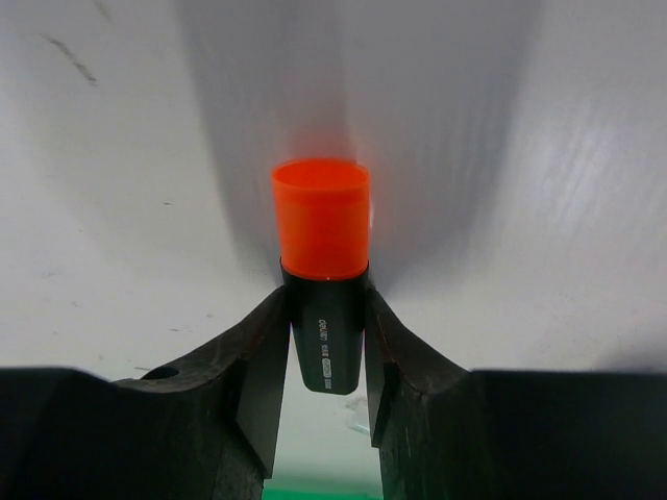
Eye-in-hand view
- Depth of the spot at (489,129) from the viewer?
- 10.3 centimetres.
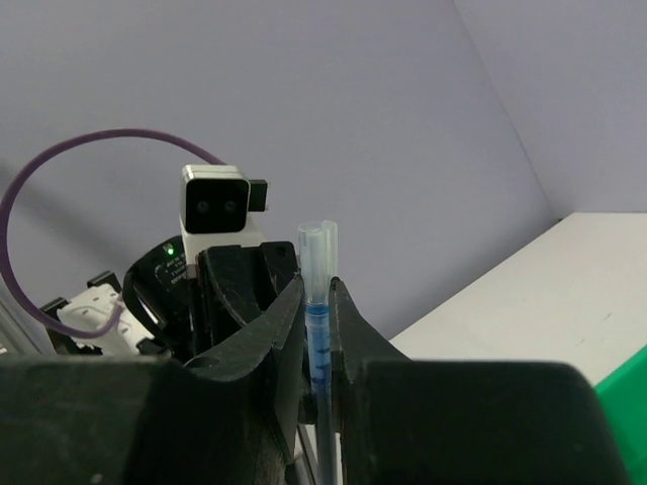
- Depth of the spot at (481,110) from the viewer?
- 84.6 centimetres.
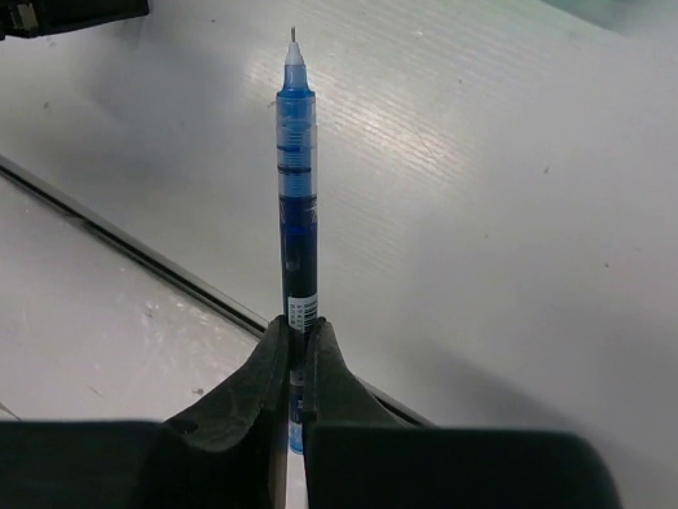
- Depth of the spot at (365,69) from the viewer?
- 26.6 centimetres.
